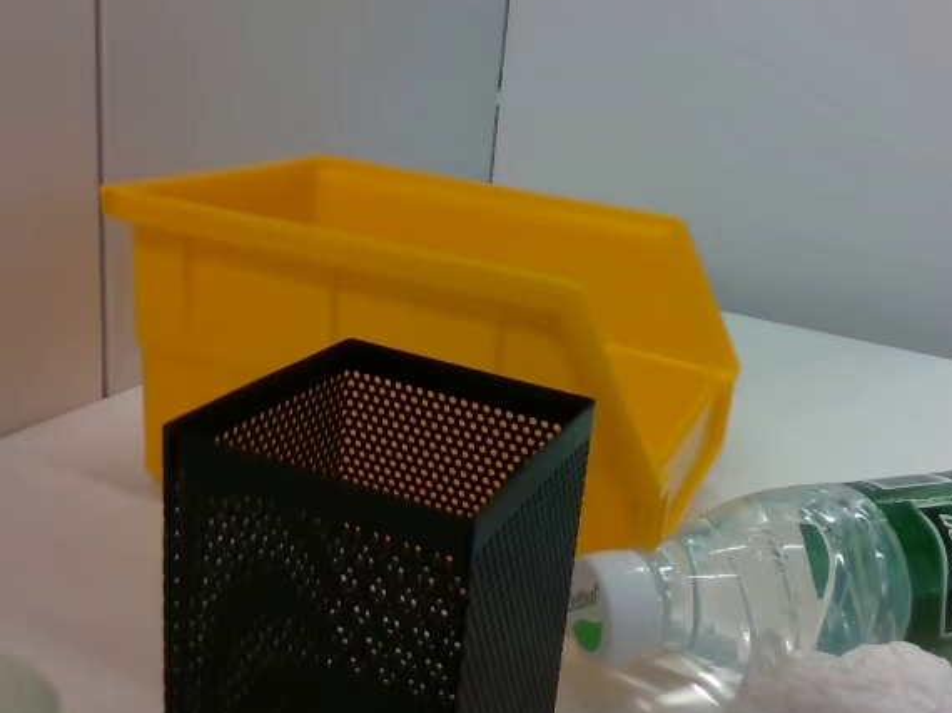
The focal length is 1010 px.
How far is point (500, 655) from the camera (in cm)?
22.3
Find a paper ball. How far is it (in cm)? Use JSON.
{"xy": [860, 697], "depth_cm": 27.9}
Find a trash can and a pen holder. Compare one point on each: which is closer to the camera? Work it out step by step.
Trash can: pixel (420, 323), depth: about 36.0 cm
Pen holder: pixel (369, 555), depth: about 20.0 cm
Depths: 20.0 < 36.0
Answer: pen holder
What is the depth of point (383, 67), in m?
0.651
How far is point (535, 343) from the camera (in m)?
0.336
